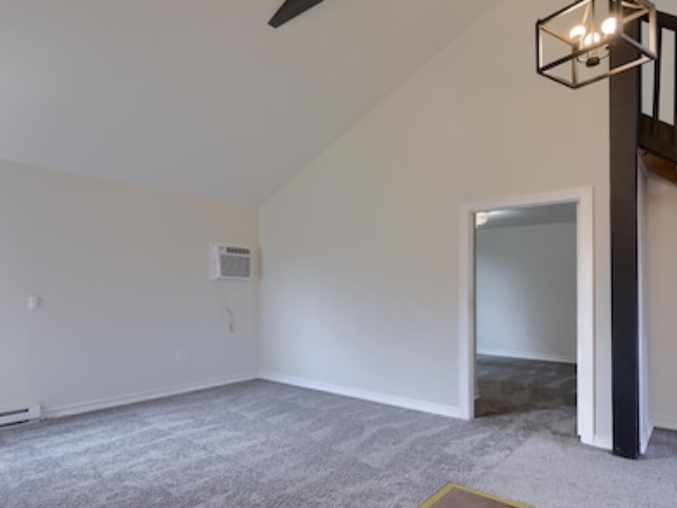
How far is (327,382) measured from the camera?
203 inches

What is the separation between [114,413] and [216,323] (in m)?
1.70

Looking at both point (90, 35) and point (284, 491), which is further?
point (90, 35)

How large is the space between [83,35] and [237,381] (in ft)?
13.7

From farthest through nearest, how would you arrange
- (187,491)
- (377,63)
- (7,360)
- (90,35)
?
(377,63)
(7,360)
(90,35)
(187,491)

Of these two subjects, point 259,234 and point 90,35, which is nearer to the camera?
point 90,35

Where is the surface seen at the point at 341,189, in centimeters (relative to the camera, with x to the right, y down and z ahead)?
(-2, -75, 525)

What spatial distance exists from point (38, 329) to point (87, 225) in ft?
3.76

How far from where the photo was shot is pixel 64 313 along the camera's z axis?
3.96 m

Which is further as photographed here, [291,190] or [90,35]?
[291,190]

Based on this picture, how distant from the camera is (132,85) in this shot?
352cm

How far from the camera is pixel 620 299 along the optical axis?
3.40 meters

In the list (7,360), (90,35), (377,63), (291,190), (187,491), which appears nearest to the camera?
(187,491)

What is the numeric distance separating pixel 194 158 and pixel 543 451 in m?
4.22

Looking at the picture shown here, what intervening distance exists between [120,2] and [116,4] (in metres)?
0.03

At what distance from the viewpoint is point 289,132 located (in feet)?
16.0

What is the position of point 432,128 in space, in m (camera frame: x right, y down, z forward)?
(0.90, -1.24, 4.65)

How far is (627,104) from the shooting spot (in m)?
3.57

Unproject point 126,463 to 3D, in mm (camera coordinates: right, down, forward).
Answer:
(-1544, 1527, 2835)

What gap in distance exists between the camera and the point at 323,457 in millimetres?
3108

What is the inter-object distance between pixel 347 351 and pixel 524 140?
2756mm

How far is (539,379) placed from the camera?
20.5ft

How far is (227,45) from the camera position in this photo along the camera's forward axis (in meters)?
3.61
